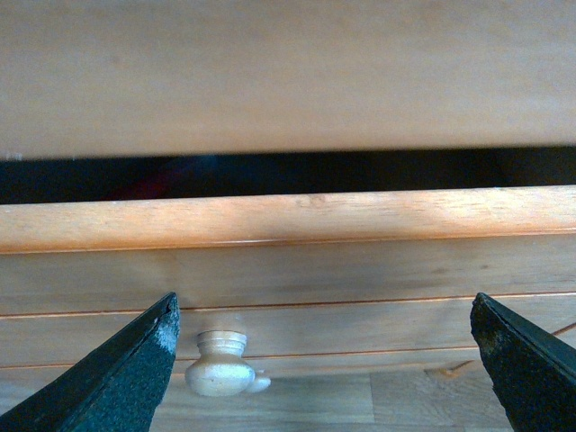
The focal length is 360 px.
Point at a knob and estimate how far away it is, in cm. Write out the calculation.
Position in the image: (220, 364)
Edges: (227, 330), (227, 395)
Size in the image = 395 − 330 = 65 px
Actual size ≈ 2.0 cm
Depth = focal length × actual size ÷ size in the image = 360 × 2.0 ÷ 65 = 11.1 cm
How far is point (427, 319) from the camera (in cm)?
12.1
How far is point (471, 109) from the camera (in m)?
0.072
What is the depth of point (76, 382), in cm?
6.6
